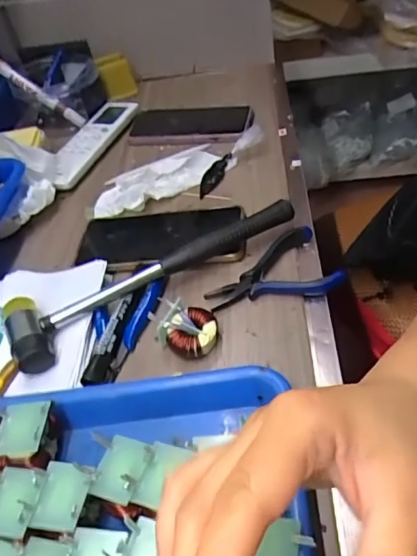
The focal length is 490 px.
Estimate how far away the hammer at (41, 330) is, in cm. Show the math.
Edge pixels: (4, 327), (294, 215)
Physical size parallel to the image plane ≈ 28.0 cm
Apparent size = √((294 - 4)² + (327 - 215)²) = 311 px
Depth = focal length · physical size / apparent size = 490 · 28.0 / 311 = 44.1 cm
